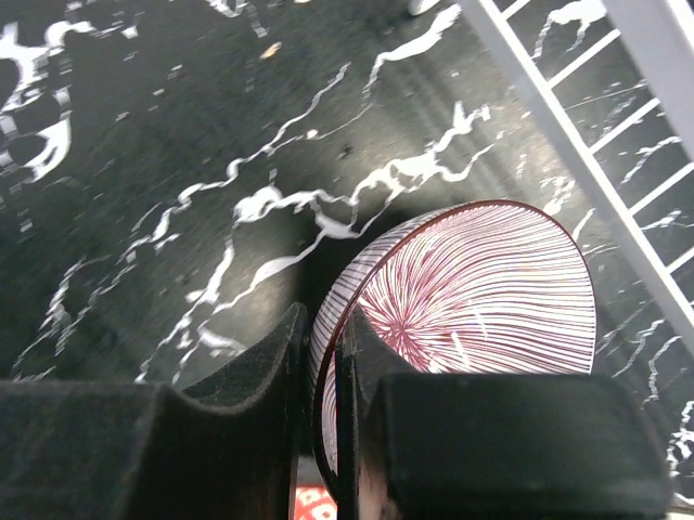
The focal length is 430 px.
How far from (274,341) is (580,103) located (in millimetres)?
169

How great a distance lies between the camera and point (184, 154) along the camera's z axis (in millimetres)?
179

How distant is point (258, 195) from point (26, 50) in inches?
4.21

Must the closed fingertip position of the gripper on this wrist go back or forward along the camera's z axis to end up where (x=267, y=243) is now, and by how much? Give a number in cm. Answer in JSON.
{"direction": "forward", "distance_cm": 3.8}

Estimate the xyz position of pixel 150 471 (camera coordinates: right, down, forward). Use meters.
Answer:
(-0.014, 0.015, 0.031)

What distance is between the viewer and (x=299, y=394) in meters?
0.108

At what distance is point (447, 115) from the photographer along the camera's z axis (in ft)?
0.597

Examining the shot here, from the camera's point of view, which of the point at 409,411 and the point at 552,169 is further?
the point at 552,169

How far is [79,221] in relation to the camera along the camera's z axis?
0.594 ft

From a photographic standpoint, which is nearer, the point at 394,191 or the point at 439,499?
the point at 439,499

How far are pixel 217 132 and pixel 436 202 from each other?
0.098 metres

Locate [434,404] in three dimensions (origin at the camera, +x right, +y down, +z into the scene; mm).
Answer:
(7, 11, 33)

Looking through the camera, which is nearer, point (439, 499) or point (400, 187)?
point (439, 499)

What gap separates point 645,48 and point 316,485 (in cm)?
24.5

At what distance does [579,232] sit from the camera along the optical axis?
0.637ft

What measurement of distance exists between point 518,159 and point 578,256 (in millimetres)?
51

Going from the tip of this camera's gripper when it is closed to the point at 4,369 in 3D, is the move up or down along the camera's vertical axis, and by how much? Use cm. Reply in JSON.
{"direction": "down", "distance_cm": 3.1}

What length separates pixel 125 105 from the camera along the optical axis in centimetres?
17.4

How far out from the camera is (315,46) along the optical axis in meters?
0.174

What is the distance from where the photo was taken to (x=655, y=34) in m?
0.181

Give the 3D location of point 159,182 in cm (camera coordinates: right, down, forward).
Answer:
(-8.0, -3.5, 18.0)

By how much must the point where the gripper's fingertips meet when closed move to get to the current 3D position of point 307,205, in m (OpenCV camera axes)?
(-0.009, -0.042, 0.036)

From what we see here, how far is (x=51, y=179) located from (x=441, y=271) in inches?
6.68

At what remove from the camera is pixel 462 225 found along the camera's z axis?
0.588 feet

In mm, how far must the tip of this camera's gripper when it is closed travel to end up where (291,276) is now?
46
